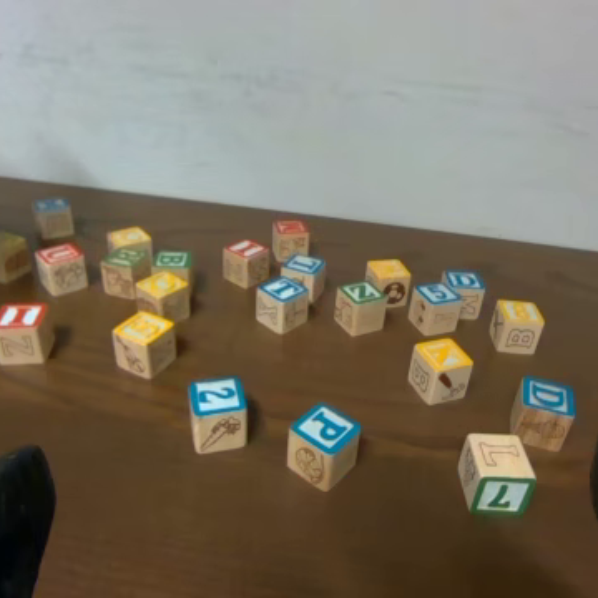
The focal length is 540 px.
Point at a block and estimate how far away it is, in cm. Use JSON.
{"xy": [326, 432], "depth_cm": 29.3}
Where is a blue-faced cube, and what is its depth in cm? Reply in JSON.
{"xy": [544, 407], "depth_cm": 32.5}
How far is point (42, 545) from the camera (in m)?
0.090
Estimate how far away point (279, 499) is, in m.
0.291
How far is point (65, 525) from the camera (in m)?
0.268
